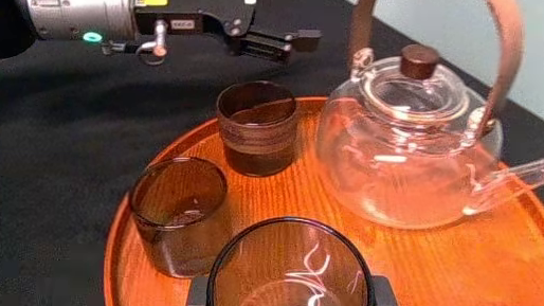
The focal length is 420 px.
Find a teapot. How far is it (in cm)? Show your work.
Location: (408, 140)
Edges: (320, 117), (518, 66)
Apparent size = √((518 − 320)² + (117 − 66)²) = 204 px
Physical size ≈ 14.3 cm
Depth = focal length × physical size ÷ apparent size = 420 × 14.3 ÷ 204 = 29.4 cm
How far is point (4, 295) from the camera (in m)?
0.291
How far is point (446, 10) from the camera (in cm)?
52.3
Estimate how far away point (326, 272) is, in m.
0.197
